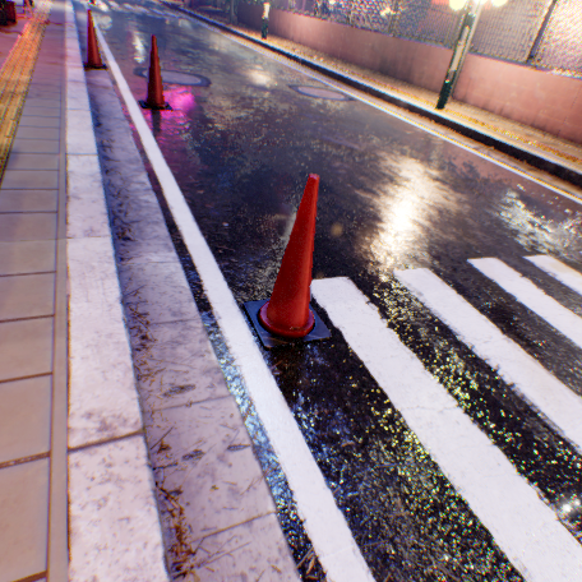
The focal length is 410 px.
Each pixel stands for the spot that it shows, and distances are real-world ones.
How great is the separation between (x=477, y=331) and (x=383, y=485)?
1353 millimetres

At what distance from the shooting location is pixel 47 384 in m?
1.47

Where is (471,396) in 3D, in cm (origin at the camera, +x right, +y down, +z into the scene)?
(92, 54, 205)

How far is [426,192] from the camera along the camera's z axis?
4.64 metres

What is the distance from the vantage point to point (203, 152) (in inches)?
178

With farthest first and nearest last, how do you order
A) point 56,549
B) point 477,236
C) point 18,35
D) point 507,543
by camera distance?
point 18,35, point 477,236, point 507,543, point 56,549

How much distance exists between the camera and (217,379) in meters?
1.87

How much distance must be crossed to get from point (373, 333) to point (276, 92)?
24.3ft

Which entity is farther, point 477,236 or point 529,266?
point 477,236

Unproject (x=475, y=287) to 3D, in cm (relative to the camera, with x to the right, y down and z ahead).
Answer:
(136, -2, 299)

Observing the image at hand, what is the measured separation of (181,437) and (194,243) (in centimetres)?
158

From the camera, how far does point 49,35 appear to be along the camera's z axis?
8231 millimetres

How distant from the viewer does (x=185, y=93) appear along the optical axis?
684 centimetres

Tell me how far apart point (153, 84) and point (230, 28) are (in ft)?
53.2

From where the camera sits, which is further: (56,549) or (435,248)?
(435,248)

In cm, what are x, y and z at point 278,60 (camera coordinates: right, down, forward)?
(-38, -744, 1326)

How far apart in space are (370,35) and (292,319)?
1348 centimetres

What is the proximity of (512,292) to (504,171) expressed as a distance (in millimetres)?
3829

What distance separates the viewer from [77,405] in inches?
56.0

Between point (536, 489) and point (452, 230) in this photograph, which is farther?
point (452, 230)

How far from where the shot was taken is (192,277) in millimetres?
2527

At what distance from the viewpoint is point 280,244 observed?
3059 mm

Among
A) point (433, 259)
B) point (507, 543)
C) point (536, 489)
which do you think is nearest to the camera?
point (507, 543)
